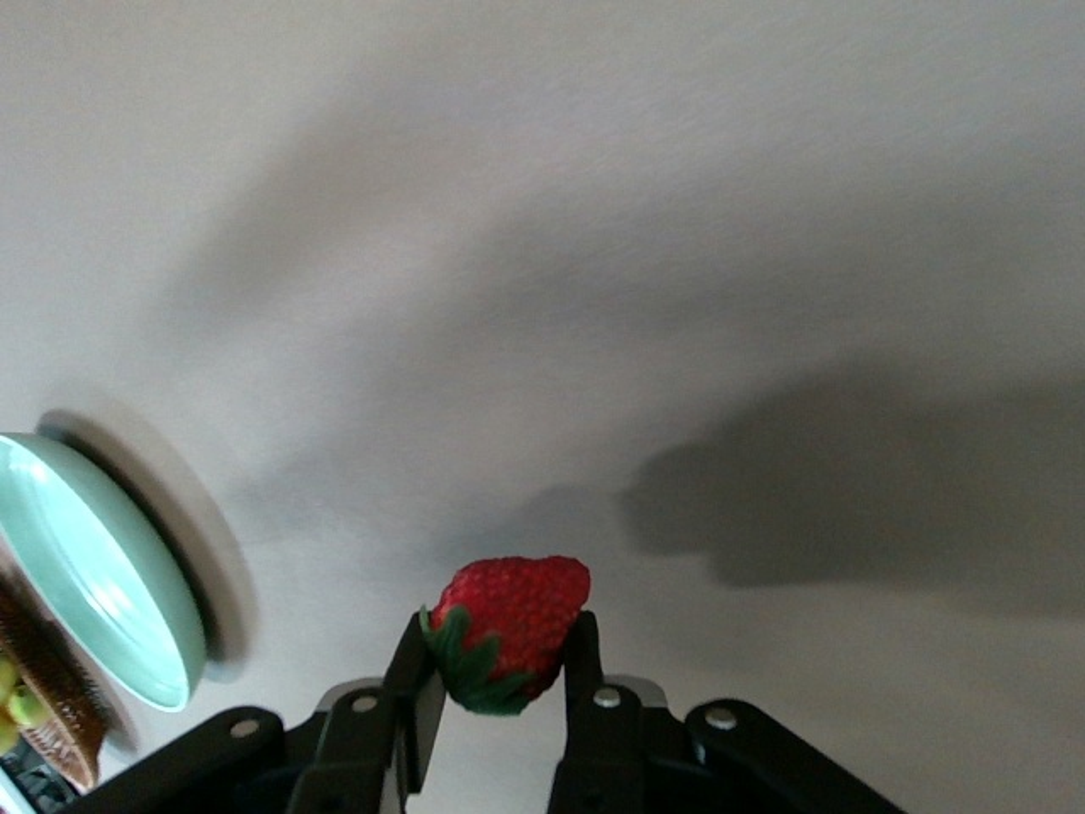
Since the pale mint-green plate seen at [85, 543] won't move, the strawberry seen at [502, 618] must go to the left in the image to meet it.
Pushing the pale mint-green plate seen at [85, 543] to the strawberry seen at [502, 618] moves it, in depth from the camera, closer
